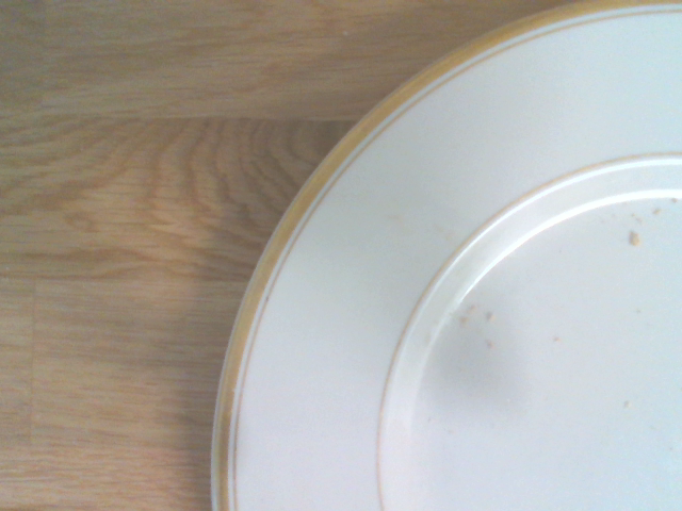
the spot at column 196, row 371 range from camera	18.9 cm
the spot at column 413, row 86 / the spot at column 114, row 125 distance	8.9 cm
the spot at column 656, row 78 camera depth	17.3 cm
the spot at column 409, row 43 depth	19.3 cm
camera depth of the spot at column 486, row 268	18.3 cm
lens-to-spot at column 114, row 125 distance	19.3 cm
the spot at column 413, row 86 distance from viewpoint	17.4 cm
